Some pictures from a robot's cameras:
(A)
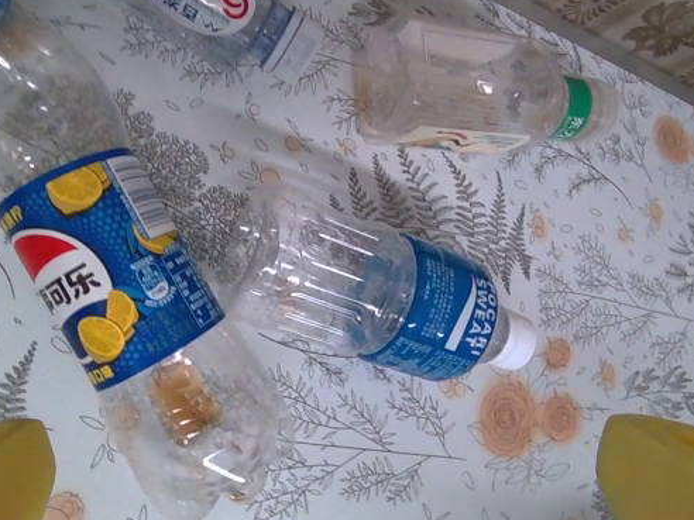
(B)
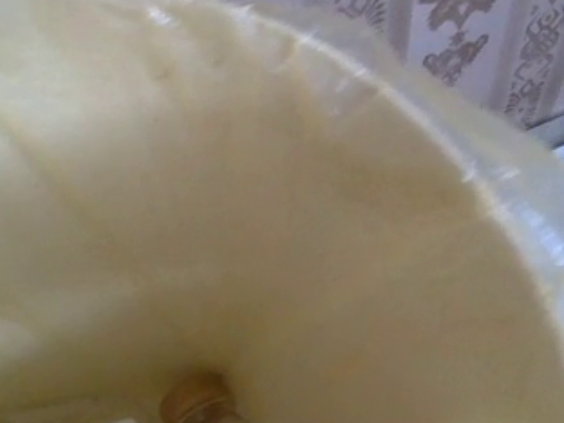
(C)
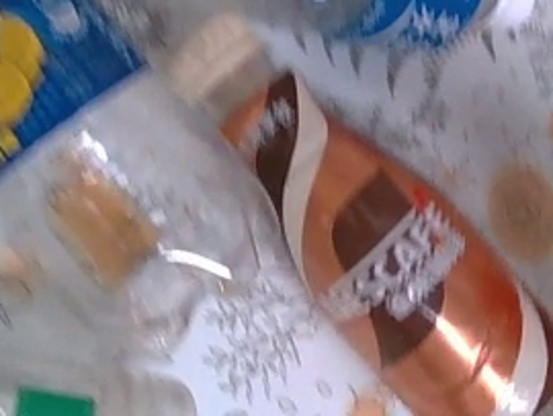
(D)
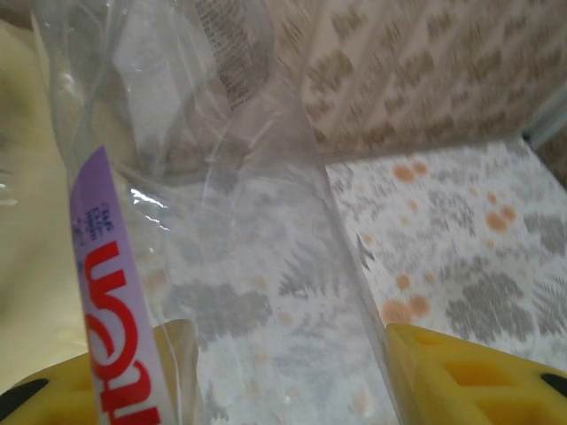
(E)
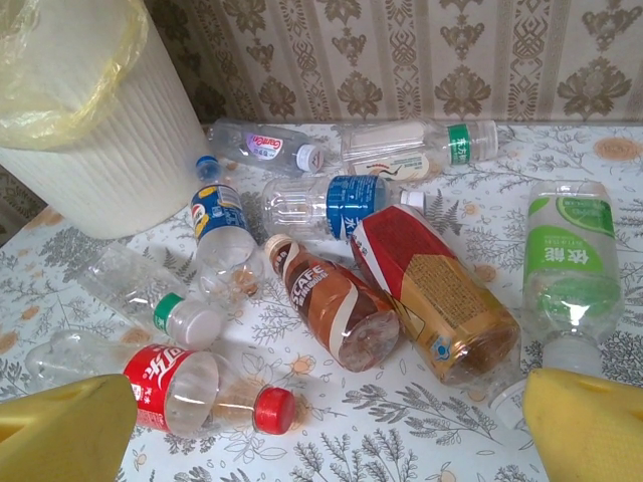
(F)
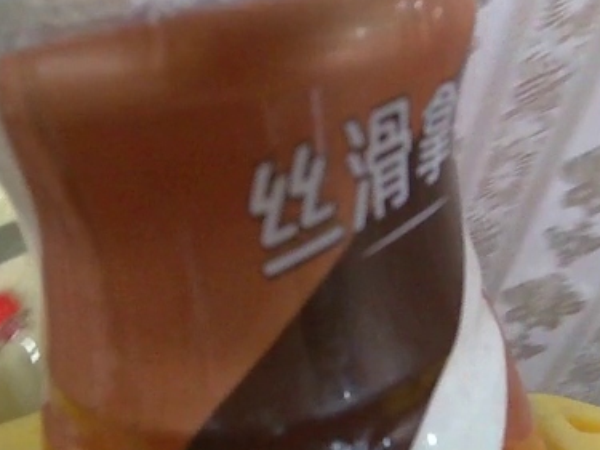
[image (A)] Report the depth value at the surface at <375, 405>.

29 cm

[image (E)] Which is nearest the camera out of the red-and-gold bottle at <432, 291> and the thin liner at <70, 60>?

the red-and-gold bottle

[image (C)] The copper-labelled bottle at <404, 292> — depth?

24 cm

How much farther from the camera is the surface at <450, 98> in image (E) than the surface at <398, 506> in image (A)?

22 cm

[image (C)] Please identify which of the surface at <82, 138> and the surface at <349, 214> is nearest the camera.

the surface at <82, 138>

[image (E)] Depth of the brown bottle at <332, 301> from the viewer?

29 cm

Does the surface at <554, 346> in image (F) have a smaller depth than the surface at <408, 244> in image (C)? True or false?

false

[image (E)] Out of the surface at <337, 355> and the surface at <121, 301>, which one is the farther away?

the surface at <121, 301>

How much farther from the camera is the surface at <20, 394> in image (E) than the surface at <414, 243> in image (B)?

21 cm

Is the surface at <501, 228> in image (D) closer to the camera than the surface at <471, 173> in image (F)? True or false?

false

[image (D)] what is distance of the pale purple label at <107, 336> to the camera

8 cm

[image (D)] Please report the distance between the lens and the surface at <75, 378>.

7 cm

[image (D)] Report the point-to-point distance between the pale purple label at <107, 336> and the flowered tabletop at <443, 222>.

59 cm

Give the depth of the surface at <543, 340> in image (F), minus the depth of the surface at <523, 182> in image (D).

-13 cm

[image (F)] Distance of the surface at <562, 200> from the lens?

44 cm

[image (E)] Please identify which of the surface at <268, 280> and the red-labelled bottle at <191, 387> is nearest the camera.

the red-labelled bottle at <191, 387>

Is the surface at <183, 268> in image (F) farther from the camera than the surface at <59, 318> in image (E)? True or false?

false

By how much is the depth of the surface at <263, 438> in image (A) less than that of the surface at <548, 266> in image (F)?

27 cm

